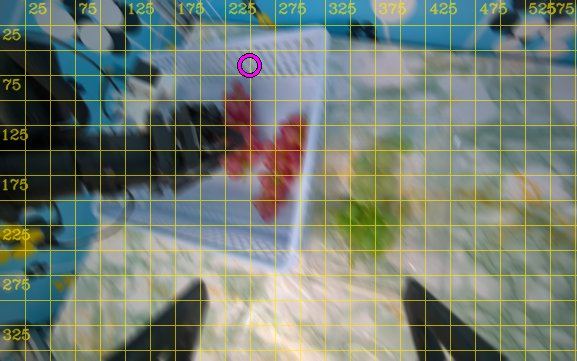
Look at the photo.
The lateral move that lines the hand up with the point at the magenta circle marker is 79 mm to the left.
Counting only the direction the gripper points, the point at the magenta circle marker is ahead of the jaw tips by 283 mm.
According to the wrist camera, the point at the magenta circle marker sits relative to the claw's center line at 92 mm up.
